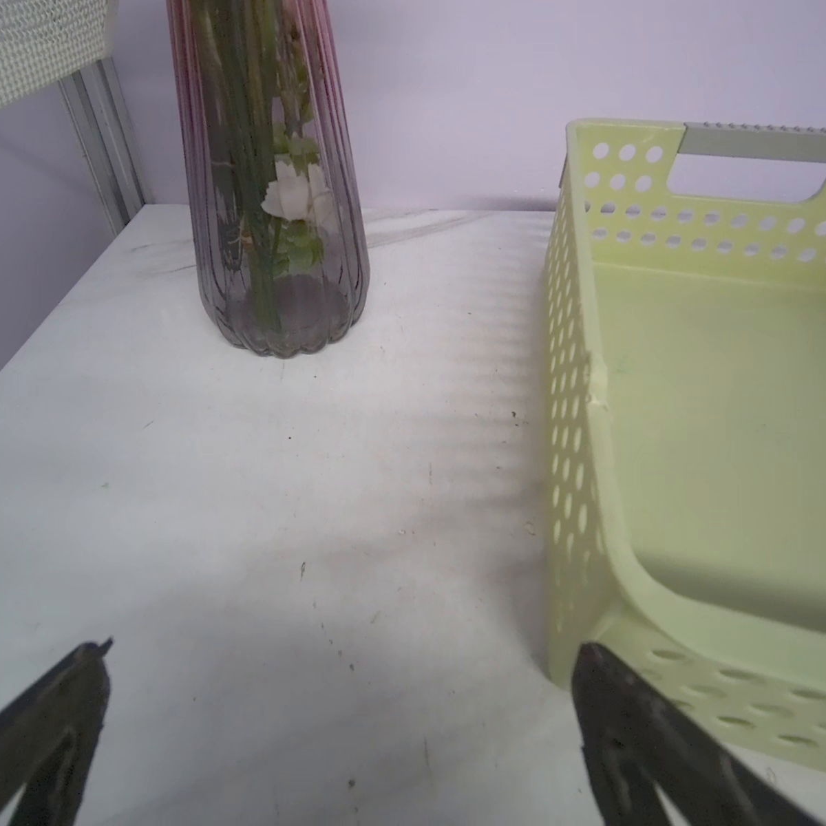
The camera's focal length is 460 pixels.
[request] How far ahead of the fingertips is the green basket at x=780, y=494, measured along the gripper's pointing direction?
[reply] Roughly 9.6 cm.
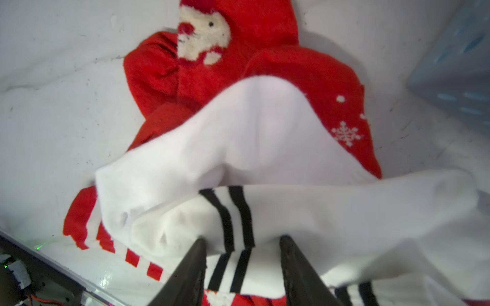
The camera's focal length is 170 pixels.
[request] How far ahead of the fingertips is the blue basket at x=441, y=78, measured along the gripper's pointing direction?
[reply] Roughly 3.6 cm.
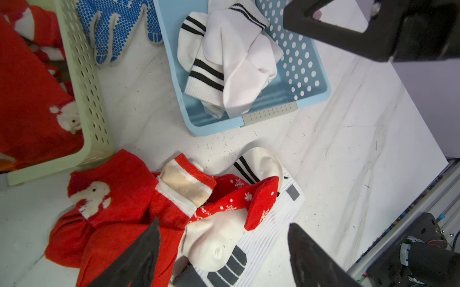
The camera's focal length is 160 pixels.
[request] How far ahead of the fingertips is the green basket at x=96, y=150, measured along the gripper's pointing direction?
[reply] Roughly 8.5 cm.
